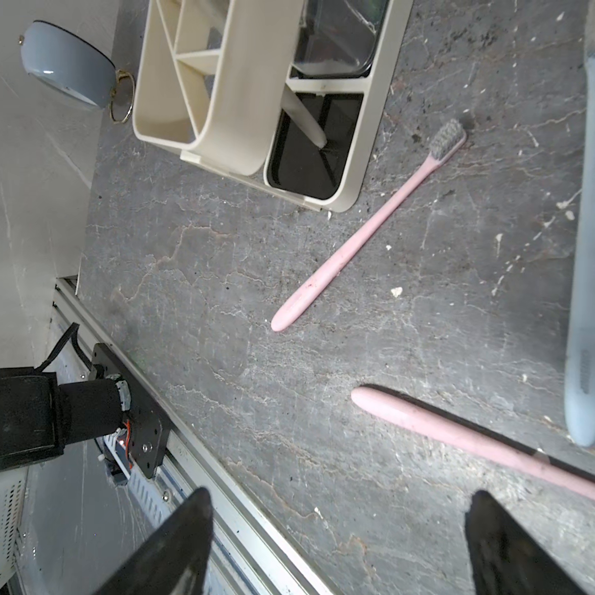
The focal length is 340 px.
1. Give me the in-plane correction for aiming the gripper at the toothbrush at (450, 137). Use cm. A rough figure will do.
Right by 6 centimeters and up by 8 centimeters
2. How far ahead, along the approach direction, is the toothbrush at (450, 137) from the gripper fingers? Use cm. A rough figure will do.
14 centimeters
